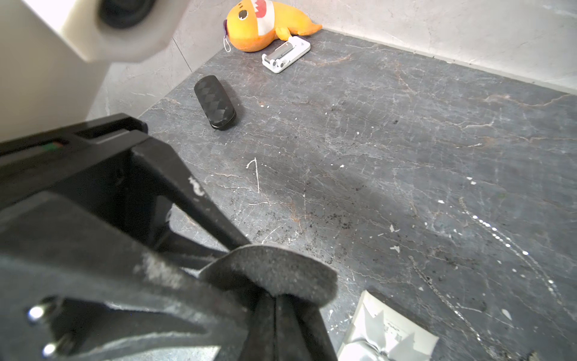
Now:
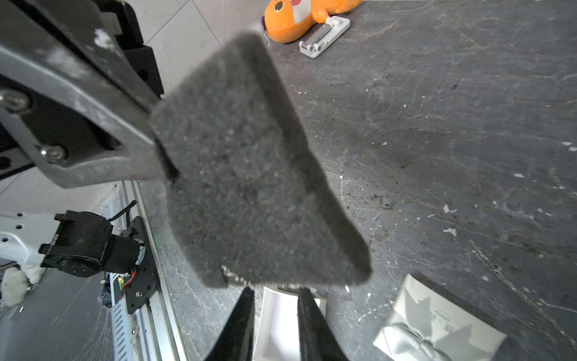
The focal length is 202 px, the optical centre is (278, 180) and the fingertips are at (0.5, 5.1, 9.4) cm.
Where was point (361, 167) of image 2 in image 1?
[322, 187]
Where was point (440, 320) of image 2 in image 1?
[392, 331]
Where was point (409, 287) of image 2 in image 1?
[366, 302]
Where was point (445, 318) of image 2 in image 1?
[395, 328]
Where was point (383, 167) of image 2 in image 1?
[341, 188]
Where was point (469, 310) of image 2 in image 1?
[411, 318]
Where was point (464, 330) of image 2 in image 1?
[409, 337]
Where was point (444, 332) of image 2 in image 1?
[395, 342]
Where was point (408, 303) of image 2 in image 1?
[366, 319]
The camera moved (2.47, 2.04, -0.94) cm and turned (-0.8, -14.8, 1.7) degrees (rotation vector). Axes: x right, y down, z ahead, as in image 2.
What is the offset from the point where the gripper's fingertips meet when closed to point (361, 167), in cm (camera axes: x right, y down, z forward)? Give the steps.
Same point in image 1: (322, 187)
Lens distortion: small
Without the rotation = (322, 187) rotated by (0.8, 14.8, -1.7) degrees = (381, 182)
Shift in x = 381 - 361 = 20 px
Pixels from centre = 381 - 278 = 103 px
Depth = (focal length · move right - pixels from centre · move ahead) / shift = (202 · 2.47 - 103 · (-0.94)) / 20 = (498.94 - (-96.82)) / 20 = 595.76 / 20 = 29.8 cm
Right of the camera = (x - centre x) · depth / focal length = (361 - 278) · 29.8 / 202 = 12.2 cm
Down from the camera = (y - centre y) · depth / focal length = (167 - 180) · 29.8 / 202 = -1.9 cm
From the fingertips = (right, down, depth) - fingertips = (12.2, -1.9, 29.8) - (0.5, 5.1, 9.4) = (11.7, -7.0, 20.4) cm
If I closed now, would that point be between the fingertips? no
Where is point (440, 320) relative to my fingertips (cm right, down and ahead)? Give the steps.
Same point in image 1: (392, 331)
Lens distortion: small
Without the rotation = (392, 331) rotated by (0.8, 14.8, -1.7) degrees = (479, 354)
Shift in x = 479 - 440 = 39 px
Pixels from centre = 479 - 278 = 201 px
Depth = (focal length · move right - pixels from centre · move ahead) / shift = (202 · 2.47 - 201 · (-0.94)) / 39 = (498.94 - (-188.94)) / 39 = 687.88 / 39 = 17.6 cm
Right of the camera ≈ 14.2 cm
Down from the camera ≈ 11.3 cm
From the fingertips = (right, down, depth) - fingertips = (14.2, 11.3, 17.6) - (0.5, 5.1, 9.4) = (13.7, 6.2, 8.2) cm
If I closed now, would that point be between the fingertips? no
